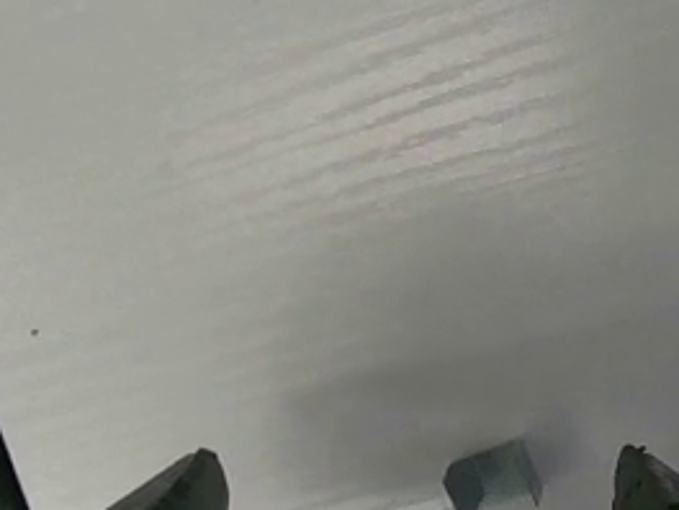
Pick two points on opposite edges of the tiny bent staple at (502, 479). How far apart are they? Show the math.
Real size ≈ 1.4 cm
Opposite edges: (451, 498), (533, 468)
Size in the image = √((533 - 451)² + (498 - 468)²) = 87 px
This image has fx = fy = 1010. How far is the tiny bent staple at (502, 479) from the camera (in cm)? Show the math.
Distance = focal length × real size / size in the image = 1010 × 1.4 / 87 = 16.3 cm
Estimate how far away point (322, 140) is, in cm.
15.5
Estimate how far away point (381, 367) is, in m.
0.162
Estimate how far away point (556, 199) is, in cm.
15.1
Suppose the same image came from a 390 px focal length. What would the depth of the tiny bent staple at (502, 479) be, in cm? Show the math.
Distance = focal length × real size / size in the image = 390 × 1.4 / 87 = 6.3 cm
